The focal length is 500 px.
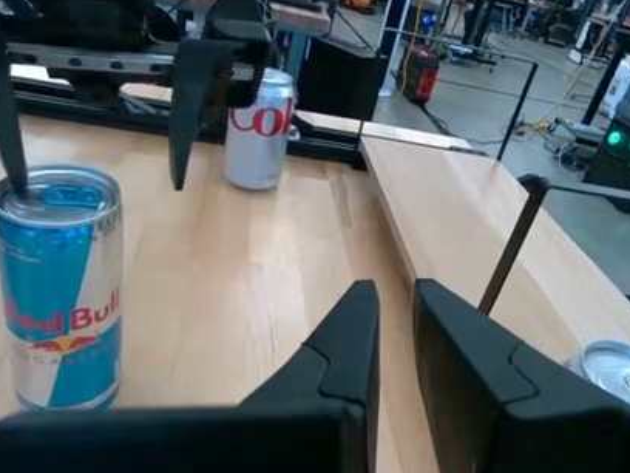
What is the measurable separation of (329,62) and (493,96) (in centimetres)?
238.7

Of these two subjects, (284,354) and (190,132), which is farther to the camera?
(284,354)

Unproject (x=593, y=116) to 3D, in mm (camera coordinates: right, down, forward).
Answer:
(2099, -900, 3648)

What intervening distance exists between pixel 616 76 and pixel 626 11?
18.08 inches

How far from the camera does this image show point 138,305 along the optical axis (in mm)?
373

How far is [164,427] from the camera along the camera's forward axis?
37 mm

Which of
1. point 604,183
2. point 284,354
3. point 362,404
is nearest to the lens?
point 362,404

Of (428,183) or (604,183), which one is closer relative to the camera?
(428,183)

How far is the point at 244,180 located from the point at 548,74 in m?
4.512

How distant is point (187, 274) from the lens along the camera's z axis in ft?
1.359

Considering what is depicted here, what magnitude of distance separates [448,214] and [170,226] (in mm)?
269

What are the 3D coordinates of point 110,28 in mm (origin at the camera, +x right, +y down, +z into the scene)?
(-104, -106, 258)

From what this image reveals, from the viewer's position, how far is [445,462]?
0.277ft

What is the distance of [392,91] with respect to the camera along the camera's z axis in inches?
150.80

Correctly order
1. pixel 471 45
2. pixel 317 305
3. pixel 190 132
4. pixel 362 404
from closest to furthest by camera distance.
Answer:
pixel 362 404
pixel 190 132
pixel 317 305
pixel 471 45

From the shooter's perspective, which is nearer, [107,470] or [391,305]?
[107,470]

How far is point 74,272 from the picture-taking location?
0.738 ft

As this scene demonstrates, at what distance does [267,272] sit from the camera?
43.6 cm

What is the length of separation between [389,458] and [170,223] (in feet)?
0.934

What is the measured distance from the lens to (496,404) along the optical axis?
0.201 feet

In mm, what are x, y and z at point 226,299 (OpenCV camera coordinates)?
(-68, 48, 397)

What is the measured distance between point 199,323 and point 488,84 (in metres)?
4.835

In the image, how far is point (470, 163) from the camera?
0.652 metres
